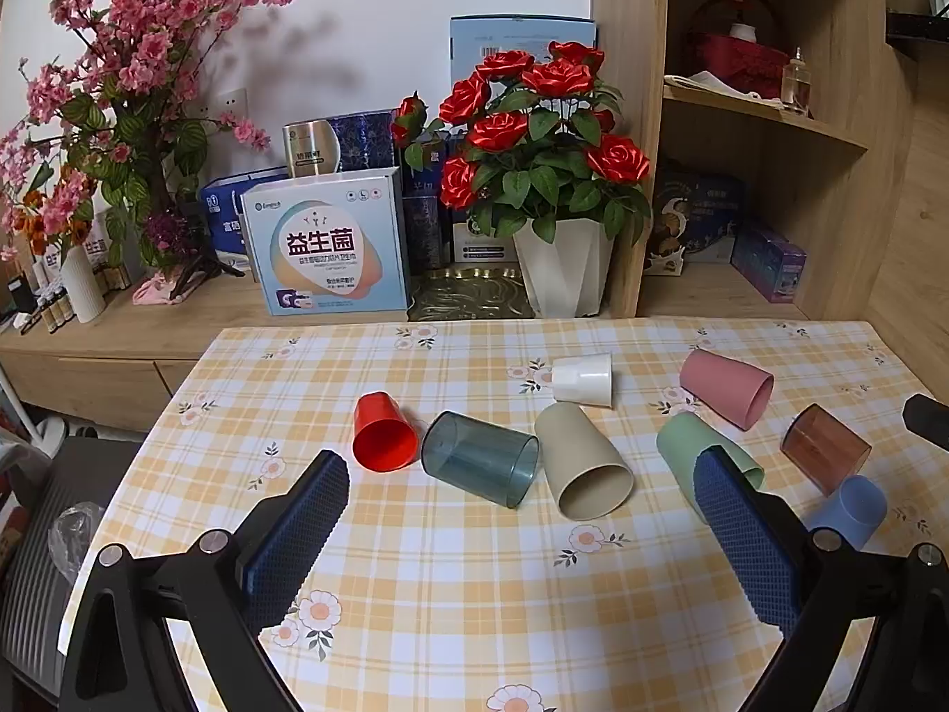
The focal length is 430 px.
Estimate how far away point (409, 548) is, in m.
0.331
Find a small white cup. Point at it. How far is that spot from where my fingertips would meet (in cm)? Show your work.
Where the fingertips would meet: pixel (518, 439), depth ≈ 13.1 cm
Small white cup: pixel (585, 379), depth ≈ 46.2 cm
Ahead = object depth − fingertip depth = 46.2 − 13.1 = 33.1 cm
Right of the fingertips ≈ 7.2 cm
Down from the fingertips ≈ 2.1 cm
Total distance = √(ahead² + right² + down²) = √(33.1² + 7.2² + 2.1²) = 33.9 cm
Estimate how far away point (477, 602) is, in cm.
29.1
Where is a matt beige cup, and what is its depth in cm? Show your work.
Location: (569, 435)
Edges: (547, 480), (608, 440)
Apparent size = √((608 − 547)² + (480 − 440)²) = 73 px
Actual size ≈ 6.3 cm
Depth = focal length × actual size / apparent size = 430 × 6.3 / 73 = 37.1 cm
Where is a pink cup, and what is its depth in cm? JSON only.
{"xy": [736, 388], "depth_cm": 43.5}
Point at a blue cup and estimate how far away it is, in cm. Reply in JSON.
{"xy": [856, 508], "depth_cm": 23.4}
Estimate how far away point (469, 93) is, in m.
0.464
